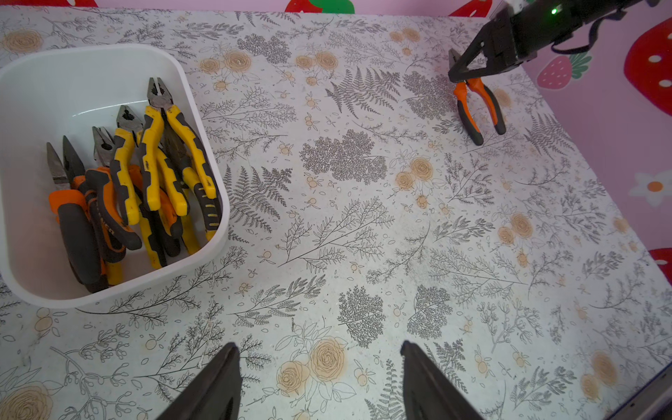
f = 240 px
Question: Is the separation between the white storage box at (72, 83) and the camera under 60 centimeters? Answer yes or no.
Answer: Yes

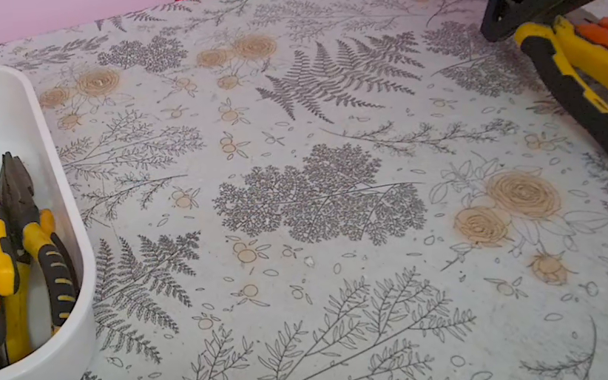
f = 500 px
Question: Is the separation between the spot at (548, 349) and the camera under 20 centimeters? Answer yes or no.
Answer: No

